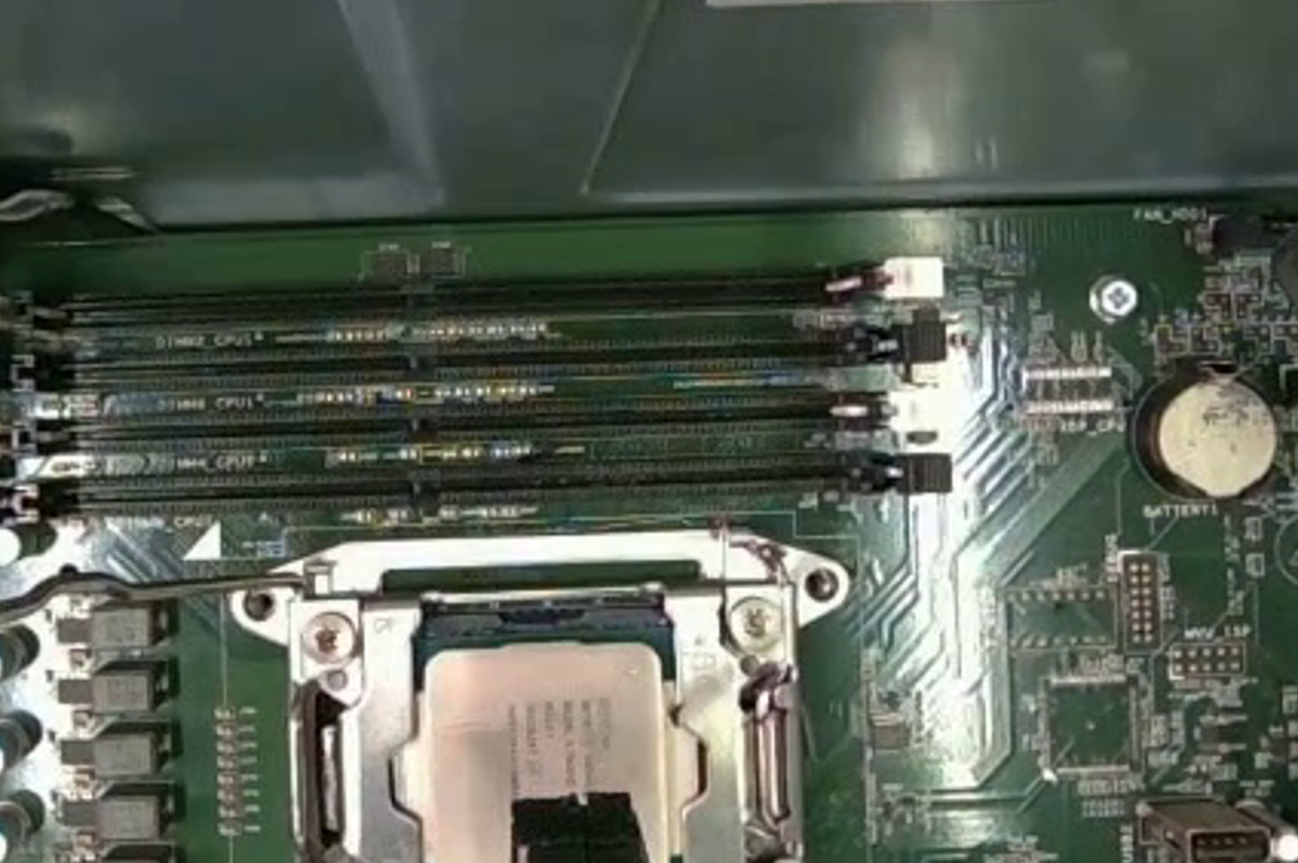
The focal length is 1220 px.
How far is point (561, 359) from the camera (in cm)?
20.3
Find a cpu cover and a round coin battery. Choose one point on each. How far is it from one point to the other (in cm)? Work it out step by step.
Cpu cover: at (326, 751), depth ≈ 19.9 cm
Round coin battery: at (1204, 429), depth ≈ 20.0 cm
Gap across the image ≈ 15.5 cm
Depth gap = 20.0 − 19.9 = 0.1 cm
Straight-line distance = √(gap across the image² + depth gap²) = √(15.5² + 0.1²) = 15.5 cm
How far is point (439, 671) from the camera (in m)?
0.195
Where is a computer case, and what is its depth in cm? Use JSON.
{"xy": [301, 59], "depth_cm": 12.1}
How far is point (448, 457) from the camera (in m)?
0.203
